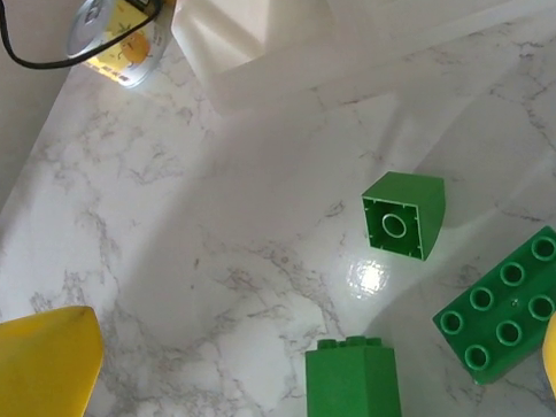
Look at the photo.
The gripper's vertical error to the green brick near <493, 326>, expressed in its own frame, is 6.5 cm down.
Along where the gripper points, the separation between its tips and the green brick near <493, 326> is 6.7 cm.
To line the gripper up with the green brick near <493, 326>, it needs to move 6.8 cm to the right.
